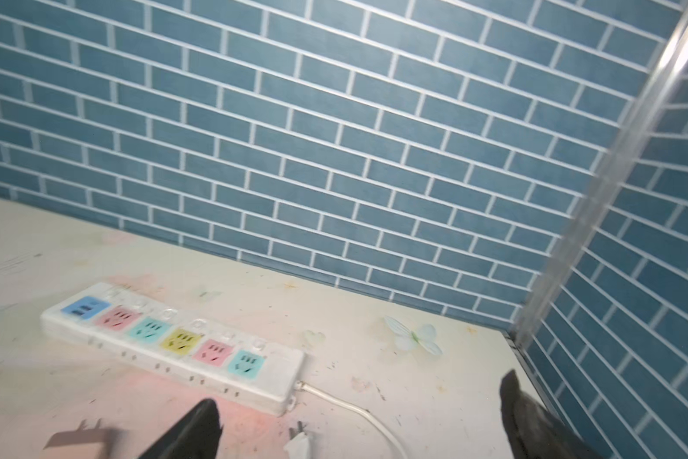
longest extent of the long white power strip at pixel 279,376 (cm): 31
the pinkish-tan plug at pixel 75,457–the long white power strip at pixel 279,376 distance (cm): 18
camera range to the long white power strip at pixel 279,376 (cm): 36
